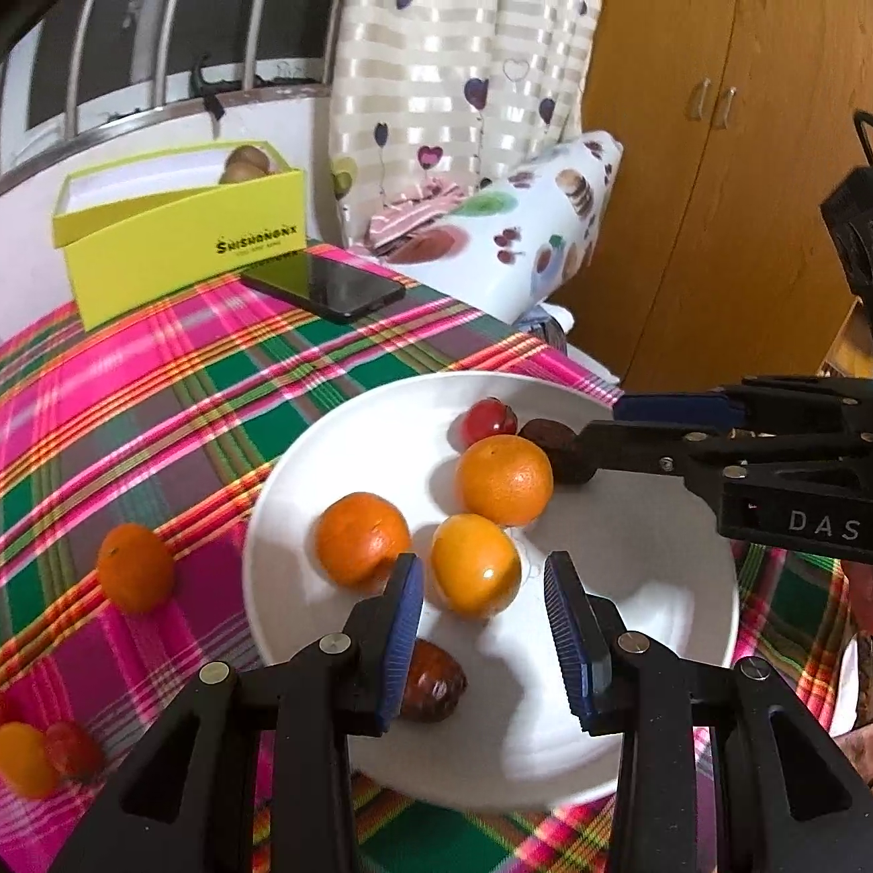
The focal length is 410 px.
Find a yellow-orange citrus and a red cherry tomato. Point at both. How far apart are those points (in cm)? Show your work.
Yellow-orange citrus: at (477, 566), depth ≈ 13.1 cm
Red cherry tomato: at (488, 418), depth ≈ 19.3 cm
Difference in the image plane ≈ 5.4 cm
Depth difference = 19.3 − 13.1 = 6.2 cm
Straight-line distance = √(difference in the image plane² + depth difference²) = √(5.4² + 6.2²) = 8.2 cm
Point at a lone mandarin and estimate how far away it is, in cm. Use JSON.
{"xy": [135, 568], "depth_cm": 10.9}
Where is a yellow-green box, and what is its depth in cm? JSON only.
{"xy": [181, 236], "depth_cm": 27.8}
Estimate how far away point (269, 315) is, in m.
0.282
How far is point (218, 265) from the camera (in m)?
0.331
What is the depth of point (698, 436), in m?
0.123
